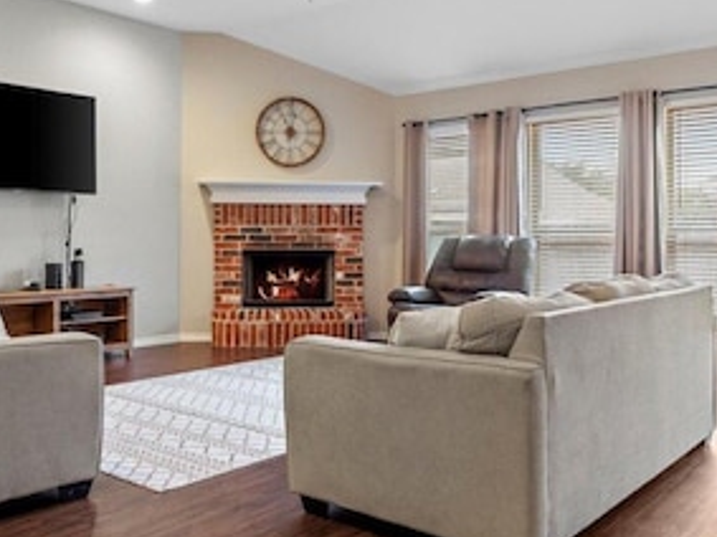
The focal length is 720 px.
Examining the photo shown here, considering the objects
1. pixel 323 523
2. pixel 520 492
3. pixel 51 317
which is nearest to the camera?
pixel 520 492

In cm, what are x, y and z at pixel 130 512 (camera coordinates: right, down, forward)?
(-85, 90, 258)

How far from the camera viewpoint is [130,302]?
19.9 feet

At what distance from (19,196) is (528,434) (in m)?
4.91

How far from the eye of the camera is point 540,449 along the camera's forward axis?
6.98 feet

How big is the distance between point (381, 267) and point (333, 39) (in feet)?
7.64

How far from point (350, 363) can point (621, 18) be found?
433 cm

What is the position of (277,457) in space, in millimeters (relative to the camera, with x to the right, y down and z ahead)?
(-387, 876, 3307)

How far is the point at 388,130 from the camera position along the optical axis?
766 centimetres

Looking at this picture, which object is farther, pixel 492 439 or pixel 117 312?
pixel 117 312

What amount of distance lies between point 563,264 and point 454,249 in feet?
3.27

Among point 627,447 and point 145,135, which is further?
point 145,135

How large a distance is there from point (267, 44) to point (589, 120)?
3.05 metres

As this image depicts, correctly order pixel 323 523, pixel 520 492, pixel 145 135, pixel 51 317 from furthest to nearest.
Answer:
pixel 145 135 → pixel 51 317 → pixel 323 523 → pixel 520 492

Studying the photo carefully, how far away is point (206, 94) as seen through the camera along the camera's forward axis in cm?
698

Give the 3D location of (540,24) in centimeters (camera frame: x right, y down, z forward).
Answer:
(140, -191, 586)

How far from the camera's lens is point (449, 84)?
7.27 metres

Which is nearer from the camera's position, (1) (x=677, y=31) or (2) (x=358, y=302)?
(1) (x=677, y=31)

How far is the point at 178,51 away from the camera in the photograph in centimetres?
689

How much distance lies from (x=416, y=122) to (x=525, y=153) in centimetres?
118

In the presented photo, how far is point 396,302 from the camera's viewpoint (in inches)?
248

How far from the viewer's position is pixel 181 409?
163 inches

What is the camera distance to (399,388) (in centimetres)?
235
